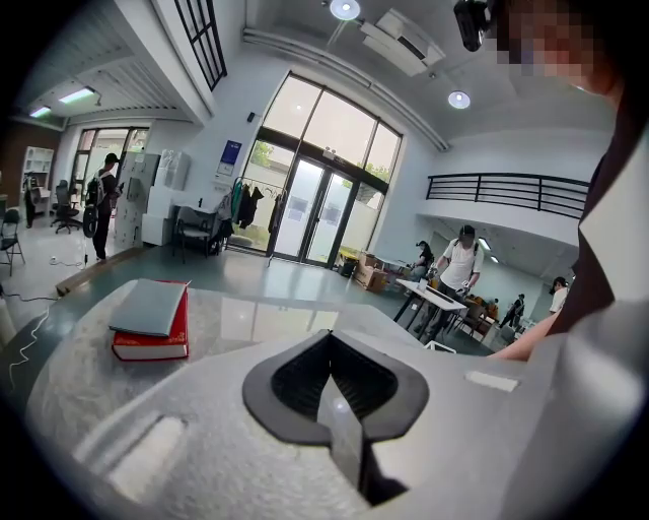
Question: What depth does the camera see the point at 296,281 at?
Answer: approx. 264 cm

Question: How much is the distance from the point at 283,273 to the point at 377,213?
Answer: approx. 293 cm

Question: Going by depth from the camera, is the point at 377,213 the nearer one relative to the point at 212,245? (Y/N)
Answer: N

